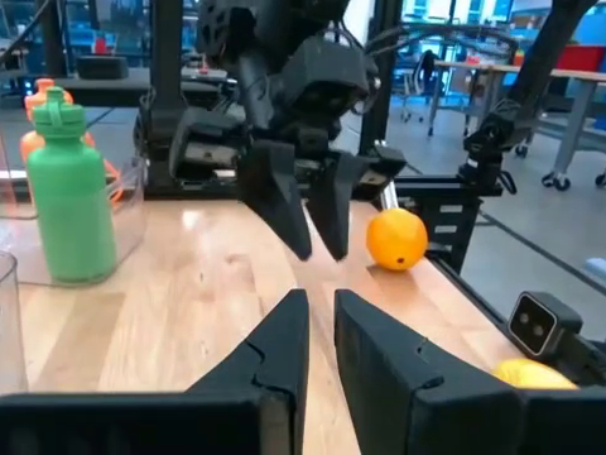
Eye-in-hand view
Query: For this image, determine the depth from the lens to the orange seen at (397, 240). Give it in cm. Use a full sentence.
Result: The camera sees the orange seen at (397, 240) at a depth of 50.2 cm.
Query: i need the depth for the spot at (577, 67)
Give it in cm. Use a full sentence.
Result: The distance from the camera to the spot at (577, 67) is 408.6 cm.
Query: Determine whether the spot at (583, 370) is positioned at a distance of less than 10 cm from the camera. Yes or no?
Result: No
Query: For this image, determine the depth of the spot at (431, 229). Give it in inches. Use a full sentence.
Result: The spot at (431, 229) lies at roughly 33.6 in from the camera.
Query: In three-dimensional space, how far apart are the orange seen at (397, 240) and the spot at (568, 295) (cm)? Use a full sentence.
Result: The segment joining the orange seen at (397, 240) and the spot at (568, 295) has a length of 254.3 cm.
